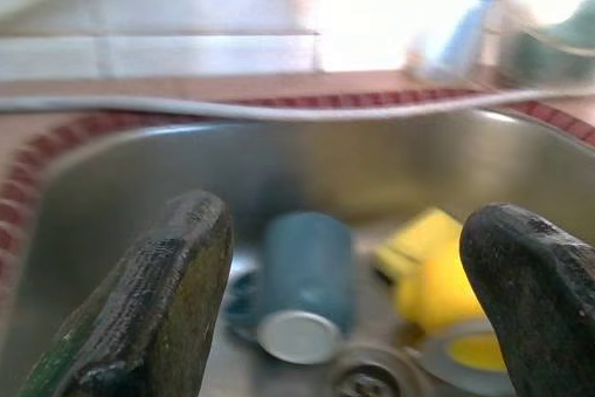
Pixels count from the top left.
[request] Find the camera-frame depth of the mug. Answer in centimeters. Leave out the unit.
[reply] 32.6
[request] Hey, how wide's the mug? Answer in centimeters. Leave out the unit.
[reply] 8.2
